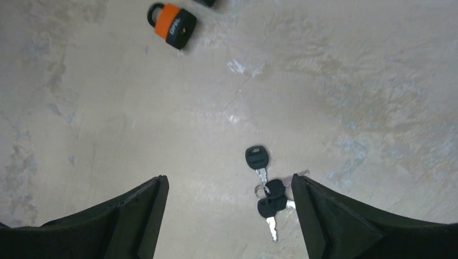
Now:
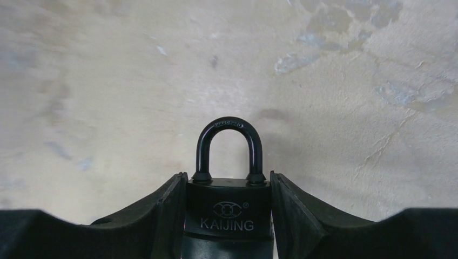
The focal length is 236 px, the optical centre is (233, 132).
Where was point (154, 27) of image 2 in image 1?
[116, 29]
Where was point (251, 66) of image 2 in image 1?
[166, 52]
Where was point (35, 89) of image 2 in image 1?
[45, 68]
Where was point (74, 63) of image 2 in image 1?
[70, 51]
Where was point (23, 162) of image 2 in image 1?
[31, 118]
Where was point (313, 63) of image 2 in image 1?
[197, 50]
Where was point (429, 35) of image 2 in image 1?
[253, 34]
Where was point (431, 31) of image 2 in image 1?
[254, 31]
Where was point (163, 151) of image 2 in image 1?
[116, 107]
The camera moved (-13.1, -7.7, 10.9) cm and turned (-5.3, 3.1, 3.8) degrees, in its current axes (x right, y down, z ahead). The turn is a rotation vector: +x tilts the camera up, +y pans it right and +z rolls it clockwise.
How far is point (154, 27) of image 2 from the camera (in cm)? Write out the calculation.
Same point in image 1: (116, 29)
Lens distortion: small
Corrected for the turn = (116, 29) rotated by (5.3, -3.1, -3.8) degrees = (86, 7)
Disparity in x = 86 - 154 = -68 px
Pixels from centre = 86 - 233 = -147 px
Depth = (focal length · move right - pixels from centre · move ahead) / disparity = (236 · (-13.1) - (-147) · 10.9) / (-68) = (-3091.6 - (-1602.3)) / (-68) = -1489.3 / (-68) = 21.9 cm
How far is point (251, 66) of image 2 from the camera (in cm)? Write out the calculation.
Same point in image 1: (166, 52)
Lens distortion: small
Corrected for the turn = (166, 52) rotated by (5.3, -3.1, -3.8) degrees = (143, 30)
Disparity in x = 143 - 251 = -108 px
Pixels from centre = 143 - 233 = -90 px
Depth = (focal length · move right - pixels from centre · move ahead) / disparity = (236 · (-13.1) - (-90) · 10.9) / (-108) = (-3091.6 - (-981)) / (-108) = -2110.6 / (-108) = 19.5 cm
